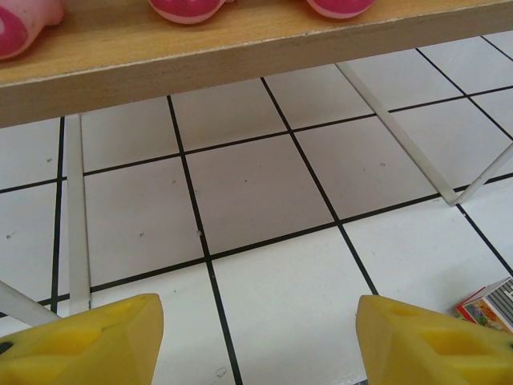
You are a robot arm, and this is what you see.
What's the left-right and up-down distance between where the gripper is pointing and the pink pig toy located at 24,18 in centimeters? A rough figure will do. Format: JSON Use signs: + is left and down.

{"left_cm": 5, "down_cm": -8}

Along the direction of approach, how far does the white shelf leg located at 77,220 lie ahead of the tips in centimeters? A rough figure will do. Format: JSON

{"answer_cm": 13}

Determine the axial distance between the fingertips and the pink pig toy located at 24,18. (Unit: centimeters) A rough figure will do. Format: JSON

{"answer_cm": 1}

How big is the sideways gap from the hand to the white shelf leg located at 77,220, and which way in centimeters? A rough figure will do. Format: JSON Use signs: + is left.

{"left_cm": 13}

